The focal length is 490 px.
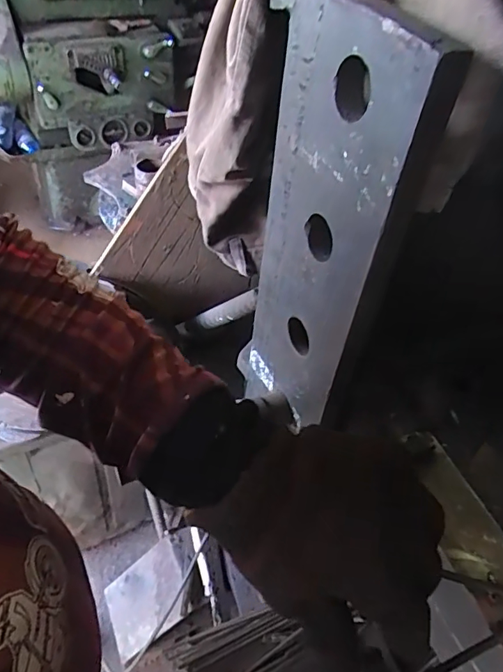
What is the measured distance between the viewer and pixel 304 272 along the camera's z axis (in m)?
0.352

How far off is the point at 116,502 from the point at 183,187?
816mm

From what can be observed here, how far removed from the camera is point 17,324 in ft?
0.914

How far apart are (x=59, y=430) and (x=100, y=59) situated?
69.81 inches

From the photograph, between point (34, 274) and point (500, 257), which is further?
point (500, 257)

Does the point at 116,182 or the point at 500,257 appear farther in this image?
the point at 116,182

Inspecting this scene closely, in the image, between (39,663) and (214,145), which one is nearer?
(39,663)

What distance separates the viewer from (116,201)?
0.879m

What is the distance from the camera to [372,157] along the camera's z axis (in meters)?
0.251

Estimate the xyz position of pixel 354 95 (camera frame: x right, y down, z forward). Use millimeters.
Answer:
(62, -144, 289)

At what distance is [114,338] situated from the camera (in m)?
0.282

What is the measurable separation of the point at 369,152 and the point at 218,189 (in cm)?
20.2

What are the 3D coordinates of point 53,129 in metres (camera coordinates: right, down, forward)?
(-0.751, -0.782, 1.833)

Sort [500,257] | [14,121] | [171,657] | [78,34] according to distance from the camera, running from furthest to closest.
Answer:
1. [14,121]
2. [78,34]
3. [171,657]
4. [500,257]

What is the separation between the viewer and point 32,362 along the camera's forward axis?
28.7 cm

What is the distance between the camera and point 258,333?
465mm

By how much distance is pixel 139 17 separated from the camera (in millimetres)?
1735

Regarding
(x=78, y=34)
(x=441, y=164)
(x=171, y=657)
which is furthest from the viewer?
(x=78, y=34)

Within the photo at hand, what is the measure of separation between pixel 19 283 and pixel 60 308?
0.090 ft

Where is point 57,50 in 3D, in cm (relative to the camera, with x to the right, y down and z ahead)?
(-67.5, -98.9, 167.3)

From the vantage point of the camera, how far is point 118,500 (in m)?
1.129

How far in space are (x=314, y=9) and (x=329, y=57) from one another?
0.028 m

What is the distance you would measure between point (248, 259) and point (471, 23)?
31.0cm
